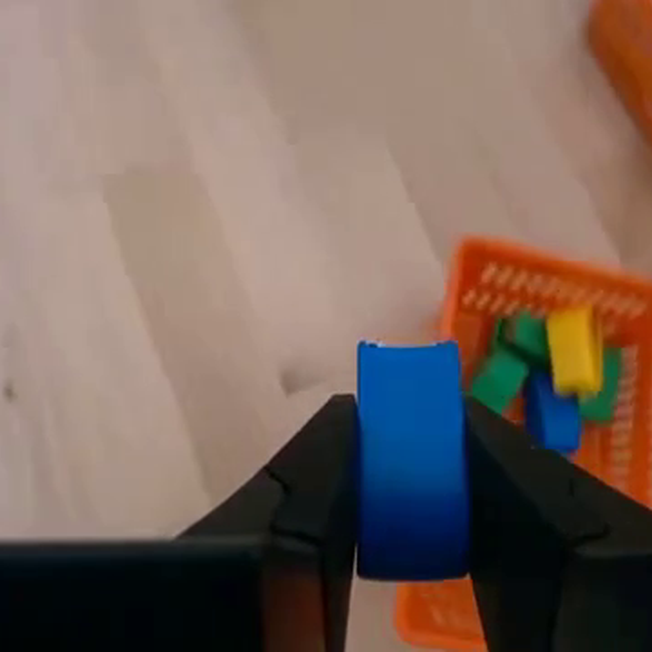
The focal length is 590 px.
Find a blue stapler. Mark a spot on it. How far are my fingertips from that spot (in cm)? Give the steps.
Where the fingertips would meet: pixel (410, 425), depth ≈ 10.9 cm
Blue stapler: pixel (410, 453), depth ≈ 8.9 cm
Ahead = object depth − fingertip depth = 8.9 − 10.9 = -2.0 cm
Right of the fingertips ≈ -0.2 cm
Down from the fingertips ≈ 0.1 cm
Total distance = √(ahead² + right² + down²) = √((-2.0)² + (-0.2)² + 0.1²) = 2.0 cm
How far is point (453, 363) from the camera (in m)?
0.097
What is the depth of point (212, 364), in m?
0.266
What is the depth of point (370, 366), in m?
0.098
